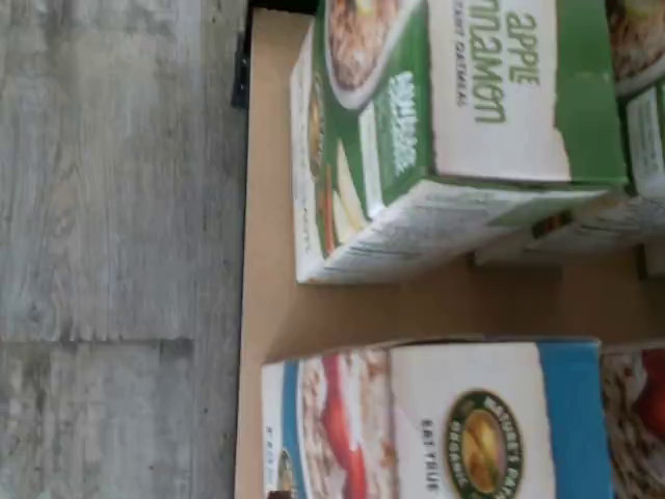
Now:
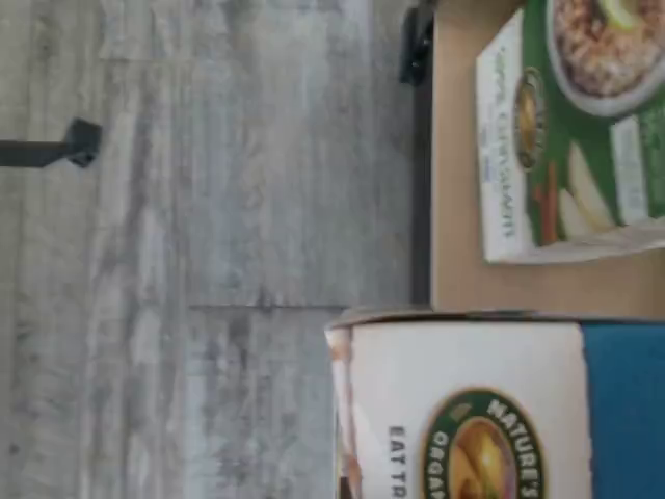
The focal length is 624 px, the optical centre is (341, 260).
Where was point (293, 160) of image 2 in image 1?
[112, 183]
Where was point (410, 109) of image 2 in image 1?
[243, 136]
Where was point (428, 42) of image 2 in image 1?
[247, 60]
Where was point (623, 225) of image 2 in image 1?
[371, 218]
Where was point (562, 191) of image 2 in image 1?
[334, 195]
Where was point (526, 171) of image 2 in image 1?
[314, 179]
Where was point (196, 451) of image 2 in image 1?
out of view
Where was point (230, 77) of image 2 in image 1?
[45, 94]
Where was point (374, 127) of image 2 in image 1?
[204, 152]
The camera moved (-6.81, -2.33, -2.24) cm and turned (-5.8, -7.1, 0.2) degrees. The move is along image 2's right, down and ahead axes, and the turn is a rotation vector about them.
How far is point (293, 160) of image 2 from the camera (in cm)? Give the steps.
Same point in image 1: (112, 183)
Lens distortion: small
Corrected for the turn = (112, 183) rotated by (5.8, 7.1, -0.2) degrees = (193, 122)
Shift in x = 193 - 293 = -100 px
Pixels from centre = 193 - 341 = -148 px
Depth = (focal length * move right - pixels from centre * move ahead) / shift = (624 * (-6.81) - (-148) * (-2.24)) / (-100) = (-4249.44 - 331.52) / (-100) = -4580.96 / (-100) = 45.8 cm
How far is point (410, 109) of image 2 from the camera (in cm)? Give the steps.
Same point in image 1: (243, 136)
Lens distortion: small
Corrected for the turn = (243, 136) rotated by (5.8, 7.1, -0.2) degrees = (319, 71)
Shift in x = 319 - 410 = -91 px
Pixels from centre = 319 - 341 = -22 px
Depth = (focal length * move right - pixels from centre * move ahead) / shift = (624 * (-6.81) - (-22) * (-2.24)) / (-91) = (-4249.44 - 49.28) / (-91) = -4298.72 / (-91) = 47.2 cm
